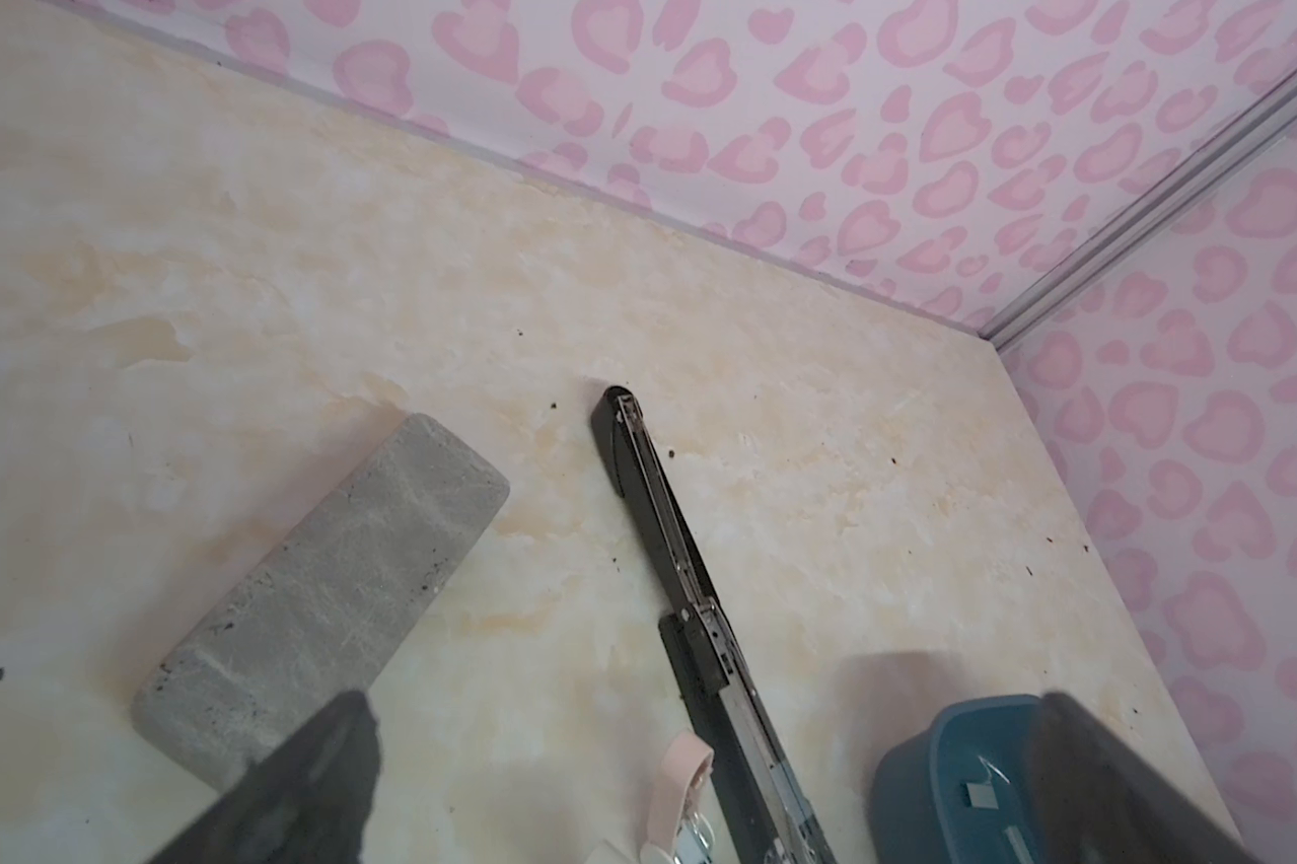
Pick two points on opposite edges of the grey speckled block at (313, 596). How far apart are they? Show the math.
Physical span ≈ 6.5 cm
Opposite edges: (270, 554), (385, 666)
Span in the image = sqrt((385 - 270)^2 + (666 - 554)^2) = 161 px
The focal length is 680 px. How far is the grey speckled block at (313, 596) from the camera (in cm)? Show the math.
Distance from the camera = focal length * physical span / span in the image = 680 * 6.5 / 161 = 27.5 cm
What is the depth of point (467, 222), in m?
0.509
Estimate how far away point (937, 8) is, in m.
0.576
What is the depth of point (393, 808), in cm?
29.0
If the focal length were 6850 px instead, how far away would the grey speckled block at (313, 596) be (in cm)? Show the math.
Distance from the camera = focal length * physical span / span in the image = 6850 * 6.5 / 161 = 276.6 cm
